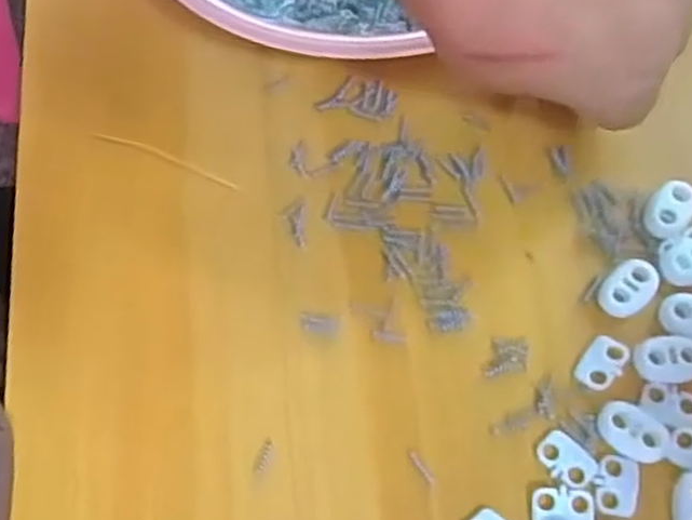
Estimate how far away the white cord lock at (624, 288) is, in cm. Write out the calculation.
Opposite edges: (602, 311), (654, 267)
Actual span ~ 2.3 cm
Span in the image = sqrt((654 - 602)**2 + (311 - 267)**2) = 68 px
Focal length ~ 800 px
Distance from the camera = focal length * actual span / span in the image = 800 * 2.3 / 68 = 27.1 cm
